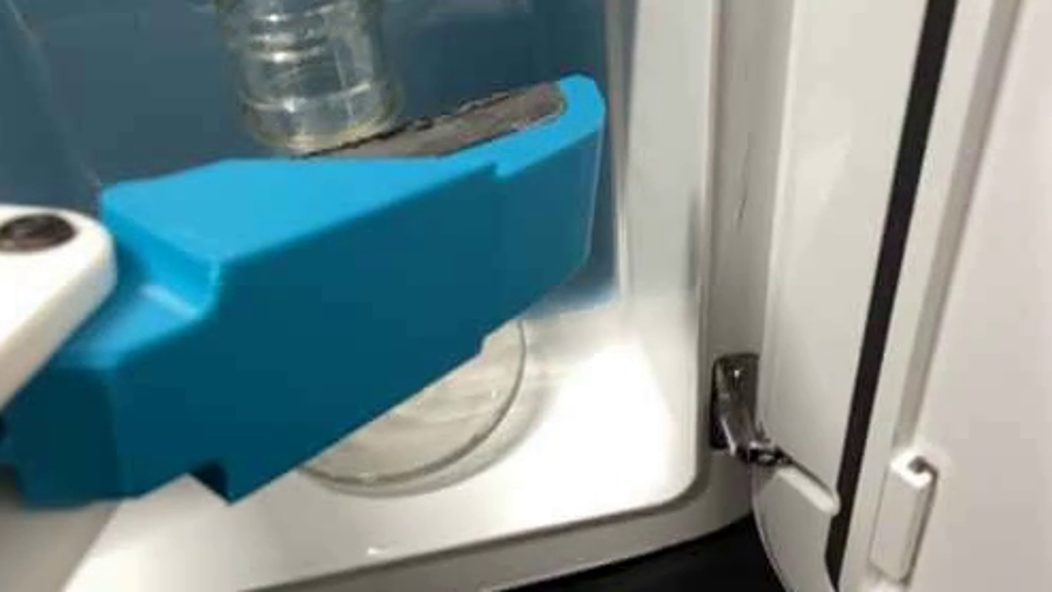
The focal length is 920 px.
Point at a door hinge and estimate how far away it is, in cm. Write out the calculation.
Position in the image: (733, 431)
Edges: (721, 359), (753, 465)
Span in pixels = sqrt((753 - 721)^2 + (465 - 359)^2) = 111 px
Physical span ≈ 2.7 cm
Depth = focal length * physical span / span in pixels = 920 * 2.7 / 111 = 22.4 cm
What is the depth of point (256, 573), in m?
0.25
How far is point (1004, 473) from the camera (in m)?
0.18
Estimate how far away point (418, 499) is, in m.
0.27
